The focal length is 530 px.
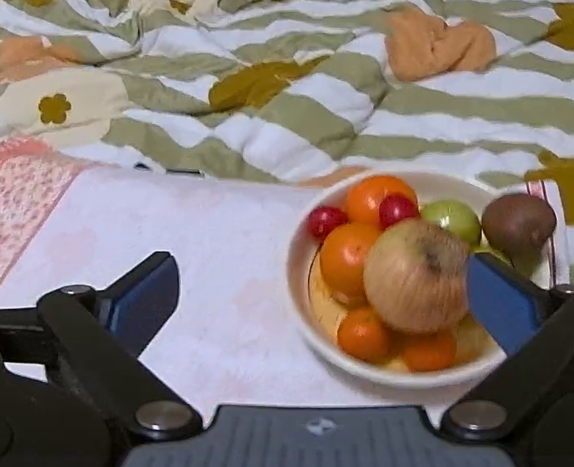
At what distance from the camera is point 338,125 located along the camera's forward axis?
805 mm

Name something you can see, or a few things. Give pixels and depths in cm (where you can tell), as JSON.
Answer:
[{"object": "brown kiwi", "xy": [519, 223], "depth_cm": 35.4}, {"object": "green apple", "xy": [450, 219]}, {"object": "large yellowish apple", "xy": [416, 283], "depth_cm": 30.4}]

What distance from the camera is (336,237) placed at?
38.7cm

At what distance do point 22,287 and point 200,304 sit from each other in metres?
0.171

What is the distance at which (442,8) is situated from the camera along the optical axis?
1041 millimetres

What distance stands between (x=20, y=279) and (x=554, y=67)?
35.55 inches

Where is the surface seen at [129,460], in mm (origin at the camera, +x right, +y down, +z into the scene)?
(-18, 26, 55)

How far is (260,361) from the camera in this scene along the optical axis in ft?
1.261

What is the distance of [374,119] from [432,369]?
586 mm

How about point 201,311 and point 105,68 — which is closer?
point 201,311

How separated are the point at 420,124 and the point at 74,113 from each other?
0.610m

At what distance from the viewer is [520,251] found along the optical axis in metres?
0.354

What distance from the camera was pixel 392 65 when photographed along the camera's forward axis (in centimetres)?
88.5

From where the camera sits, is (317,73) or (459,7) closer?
(317,73)

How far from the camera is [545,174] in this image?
619mm

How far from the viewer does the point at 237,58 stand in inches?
38.75

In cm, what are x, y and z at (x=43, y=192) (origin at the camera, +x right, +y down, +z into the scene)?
(-25.7, -3.4, 52.4)

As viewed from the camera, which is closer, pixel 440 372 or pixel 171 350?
pixel 440 372
